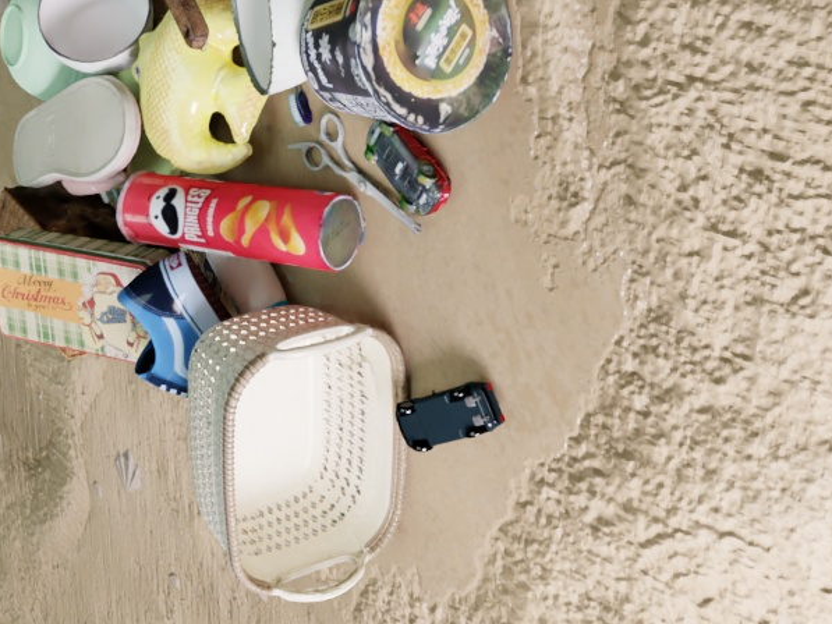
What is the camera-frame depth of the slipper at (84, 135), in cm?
132.0
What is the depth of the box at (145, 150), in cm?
131.1
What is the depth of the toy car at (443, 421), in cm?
106.3
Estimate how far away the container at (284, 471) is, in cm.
113.3
